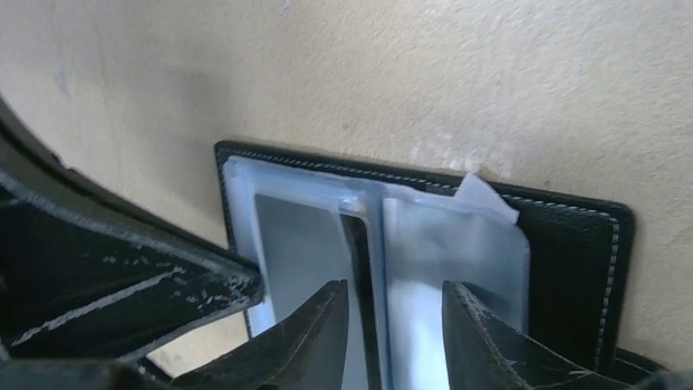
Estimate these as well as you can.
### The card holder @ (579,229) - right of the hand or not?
Yes

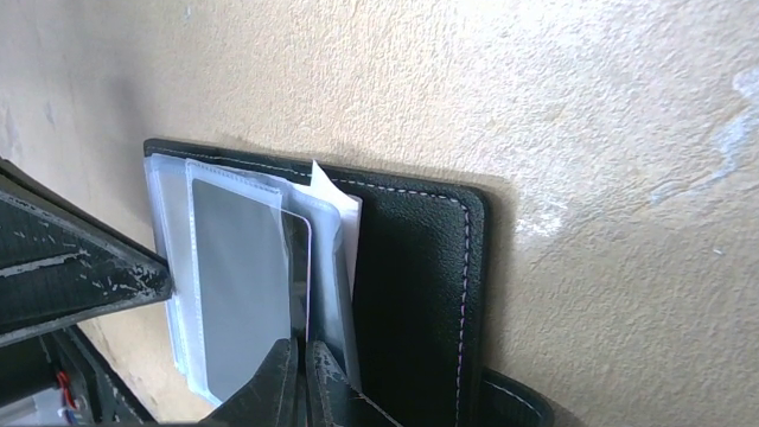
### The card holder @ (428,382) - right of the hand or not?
Yes

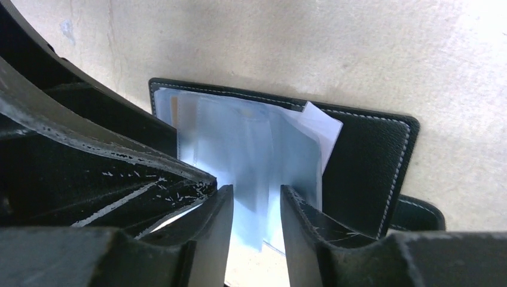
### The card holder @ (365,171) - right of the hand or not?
Yes

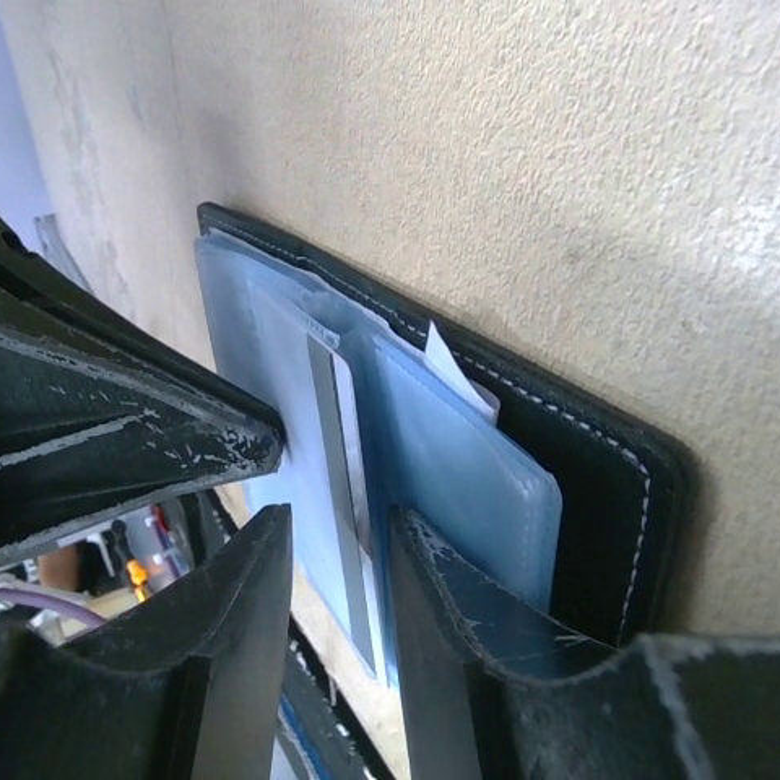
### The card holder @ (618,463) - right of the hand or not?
Yes

